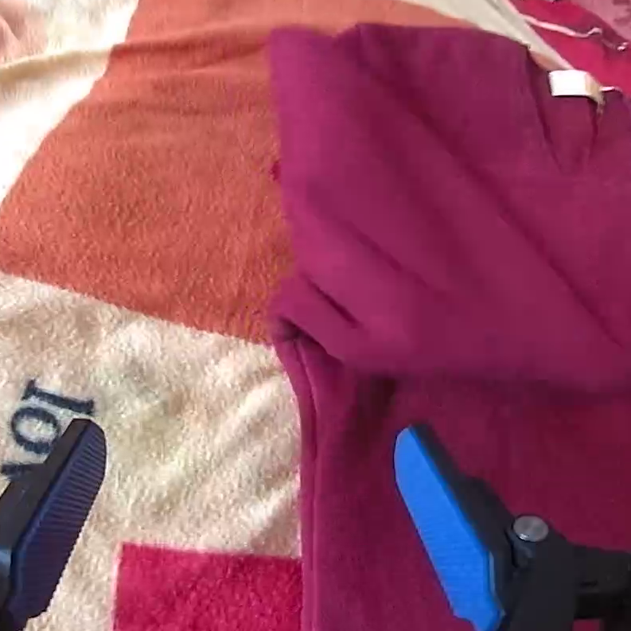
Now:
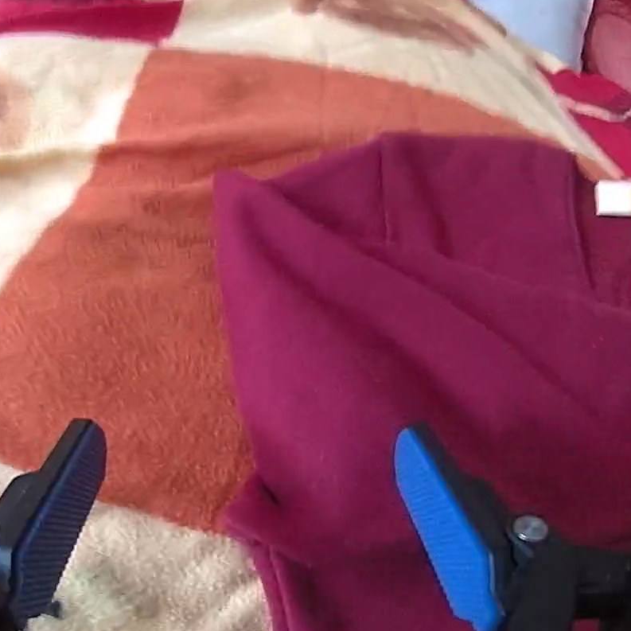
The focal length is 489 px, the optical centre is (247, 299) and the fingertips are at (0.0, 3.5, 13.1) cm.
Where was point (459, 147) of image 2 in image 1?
[424, 36]
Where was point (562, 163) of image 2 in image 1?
[517, 53]
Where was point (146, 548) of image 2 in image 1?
[169, 349]
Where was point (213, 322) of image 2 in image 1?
[218, 168]
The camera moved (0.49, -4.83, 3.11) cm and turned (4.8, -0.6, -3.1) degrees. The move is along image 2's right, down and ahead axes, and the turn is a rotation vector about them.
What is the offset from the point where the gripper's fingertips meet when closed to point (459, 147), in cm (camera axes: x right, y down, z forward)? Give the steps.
In image 1: (424, 36)
Lens distortion: too large to triangulate
Depth ~ 20.4 cm
Right of the camera ~ 9.9 cm
Down from the camera ~ -7.1 cm
Offset = (right, down, depth) - fingertips = (9.9, -7.1, 20.4) - (0.0, 3.5, 13.1) = (9.9, -10.6, 7.3) cm
Between the fingers? no
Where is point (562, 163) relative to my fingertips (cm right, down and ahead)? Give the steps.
In image 1: (517, 53)
Lens distortion: too large to triangulate
Depth ~ 20.9 cm
Right of the camera ~ 16.4 cm
Down from the camera ~ -7.1 cm
Offset = (right, down, depth) - fingertips = (16.4, -7.1, 20.9) - (0.0, 3.5, 13.1) = (16.4, -10.6, 7.8) cm
Between the fingers? no
